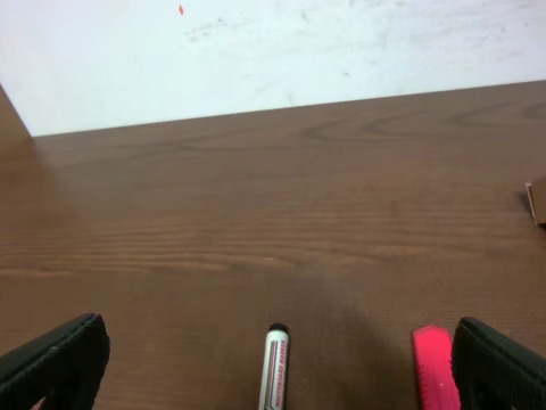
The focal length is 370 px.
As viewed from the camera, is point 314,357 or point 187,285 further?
point 187,285

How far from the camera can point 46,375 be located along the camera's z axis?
0.244 feet

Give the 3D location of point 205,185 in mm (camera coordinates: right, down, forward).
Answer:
(-83, -24, 455)

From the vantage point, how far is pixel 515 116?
467mm

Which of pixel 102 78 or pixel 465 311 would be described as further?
pixel 102 78

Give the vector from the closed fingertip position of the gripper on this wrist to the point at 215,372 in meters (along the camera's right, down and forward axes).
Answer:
(-0.040, 0.084, 0.164)

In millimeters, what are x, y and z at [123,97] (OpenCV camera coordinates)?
(-249, -179, 615)

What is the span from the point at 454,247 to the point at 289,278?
0.144m

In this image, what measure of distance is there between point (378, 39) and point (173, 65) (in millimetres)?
309

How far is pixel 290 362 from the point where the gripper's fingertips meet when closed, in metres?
0.178

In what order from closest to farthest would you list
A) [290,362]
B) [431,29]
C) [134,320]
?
[290,362] < [134,320] < [431,29]

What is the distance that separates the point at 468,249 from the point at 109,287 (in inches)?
12.60

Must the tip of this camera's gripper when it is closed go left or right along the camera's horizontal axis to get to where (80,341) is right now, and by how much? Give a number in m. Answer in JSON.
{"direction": "left", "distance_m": 0.045}

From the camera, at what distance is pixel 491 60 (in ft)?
1.711

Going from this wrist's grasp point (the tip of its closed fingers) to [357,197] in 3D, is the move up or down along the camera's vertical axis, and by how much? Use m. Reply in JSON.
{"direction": "up", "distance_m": 0.042}

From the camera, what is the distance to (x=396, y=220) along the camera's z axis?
35.3cm

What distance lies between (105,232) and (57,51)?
0.355 m

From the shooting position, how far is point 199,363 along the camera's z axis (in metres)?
0.266

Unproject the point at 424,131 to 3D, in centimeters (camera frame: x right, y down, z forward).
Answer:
(19.5, -9.4, 47.2)

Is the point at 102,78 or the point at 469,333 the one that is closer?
the point at 469,333

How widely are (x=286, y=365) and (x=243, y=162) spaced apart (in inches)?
11.39

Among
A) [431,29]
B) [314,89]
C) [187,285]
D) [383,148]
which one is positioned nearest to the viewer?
[187,285]

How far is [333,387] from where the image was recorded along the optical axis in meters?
0.238

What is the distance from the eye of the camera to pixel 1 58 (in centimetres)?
59.5

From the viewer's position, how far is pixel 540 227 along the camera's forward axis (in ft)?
1.036

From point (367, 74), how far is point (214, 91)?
0.240 metres

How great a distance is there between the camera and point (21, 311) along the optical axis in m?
0.336
